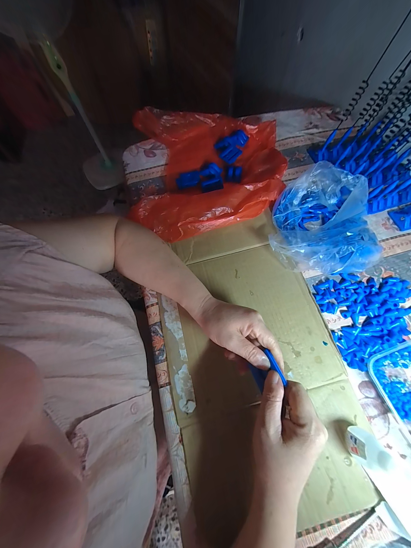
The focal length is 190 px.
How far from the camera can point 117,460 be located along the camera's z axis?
193 millimetres

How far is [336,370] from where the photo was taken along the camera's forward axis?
0.271m

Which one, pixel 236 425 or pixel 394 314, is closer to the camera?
pixel 236 425

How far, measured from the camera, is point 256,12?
0.670m

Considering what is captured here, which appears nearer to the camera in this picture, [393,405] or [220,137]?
[393,405]

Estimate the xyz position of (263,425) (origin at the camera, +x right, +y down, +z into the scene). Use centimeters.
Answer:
(5.9, 15.4, 18.9)

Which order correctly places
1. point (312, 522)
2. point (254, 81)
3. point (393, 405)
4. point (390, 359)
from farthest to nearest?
point (254, 81)
point (390, 359)
point (393, 405)
point (312, 522)

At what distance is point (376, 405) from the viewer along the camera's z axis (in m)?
0.256

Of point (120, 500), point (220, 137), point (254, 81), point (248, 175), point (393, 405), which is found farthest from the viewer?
point (254, 81)

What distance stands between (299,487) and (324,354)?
0.161 metres

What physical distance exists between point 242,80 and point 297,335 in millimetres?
1274

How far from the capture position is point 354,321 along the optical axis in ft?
0.970

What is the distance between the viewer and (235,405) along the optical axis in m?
0.260

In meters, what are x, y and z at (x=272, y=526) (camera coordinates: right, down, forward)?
(0.060, 0.228, 0.168)

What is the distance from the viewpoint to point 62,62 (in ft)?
3.166

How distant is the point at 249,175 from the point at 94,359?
0.432 metres

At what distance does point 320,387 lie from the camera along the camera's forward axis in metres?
0.264

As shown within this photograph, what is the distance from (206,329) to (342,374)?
211 millimetres

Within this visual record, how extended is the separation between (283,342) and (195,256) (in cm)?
20.4

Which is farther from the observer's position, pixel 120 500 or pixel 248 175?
pixel 248 175

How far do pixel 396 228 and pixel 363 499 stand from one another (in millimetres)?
431

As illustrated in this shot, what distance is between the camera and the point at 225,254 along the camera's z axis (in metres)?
0.345

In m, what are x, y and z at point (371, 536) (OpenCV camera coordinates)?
(0.189, 0.299, 0.212)
